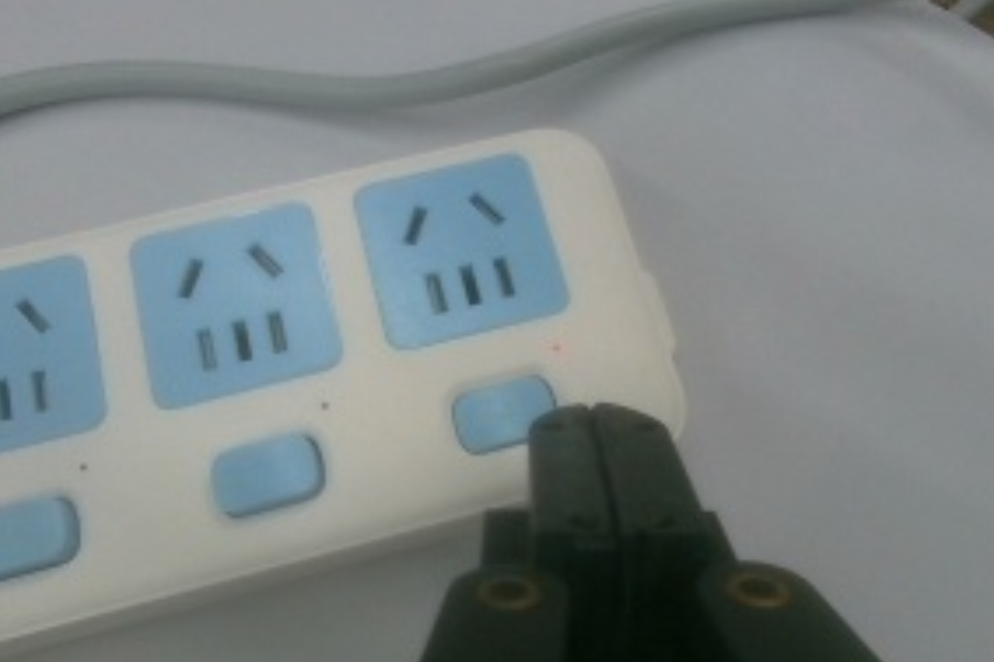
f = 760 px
**Question:** Quick question, how long is the end blue button in cm? Answer in JSON.
**Answer:** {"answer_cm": 1.9}

**Question:** To grasp the end blue button, what opening width is needed in cm? Answer in JSON.
**Answer:** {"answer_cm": 1.3}

**Question:** what is distance of the end blue button to the camera
Give it in cm. Answer in JSON.
**Answer:** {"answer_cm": 13.4}

